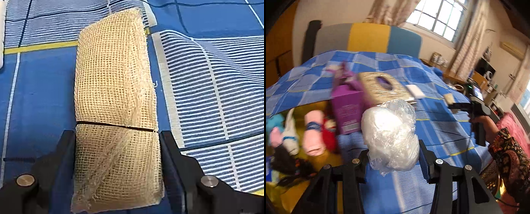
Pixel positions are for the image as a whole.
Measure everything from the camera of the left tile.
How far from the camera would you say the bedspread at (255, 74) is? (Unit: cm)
The camera is 19.5 centimetres from the bedspread at (255, 74).

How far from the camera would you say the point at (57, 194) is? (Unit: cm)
The camera is 7.7 centimetres from the point at (57, 194).

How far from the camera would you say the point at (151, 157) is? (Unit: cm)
The camera is 10.5 centimetres from the point at (151, 157).

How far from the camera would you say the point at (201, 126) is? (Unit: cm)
The camera is 17.7 centimetres from the point at (201, 126).

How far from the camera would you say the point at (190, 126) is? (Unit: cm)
The camera is 17.8 centimetres from the point at (190, 126).

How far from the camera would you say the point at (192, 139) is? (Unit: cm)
The camera is 17.3 centimetres from the point at (192, 139).

